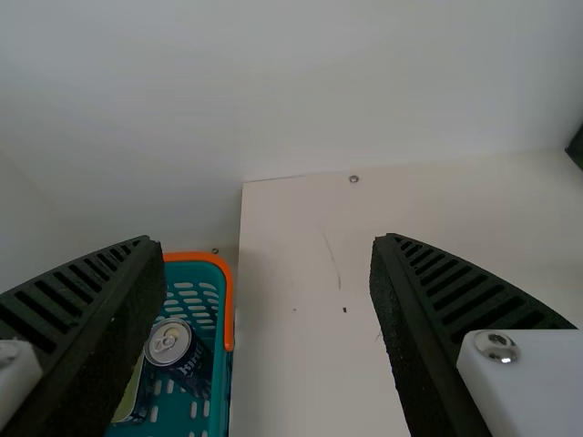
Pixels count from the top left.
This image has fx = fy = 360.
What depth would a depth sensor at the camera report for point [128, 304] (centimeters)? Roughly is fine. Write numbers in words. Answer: Nine centimetres.
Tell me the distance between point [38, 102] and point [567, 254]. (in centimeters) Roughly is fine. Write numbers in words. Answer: Sixty-seven centimetres.
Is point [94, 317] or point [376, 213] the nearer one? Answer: Point [94, 317].
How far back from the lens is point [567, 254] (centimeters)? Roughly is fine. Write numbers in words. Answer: Forty-one centimetres.
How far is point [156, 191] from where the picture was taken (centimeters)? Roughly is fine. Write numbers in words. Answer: Fifty-six centimetres.
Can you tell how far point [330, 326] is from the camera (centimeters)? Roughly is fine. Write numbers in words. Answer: Forty centimetres.
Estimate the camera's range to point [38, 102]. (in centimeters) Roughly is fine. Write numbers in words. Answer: Forty-four centimetres.
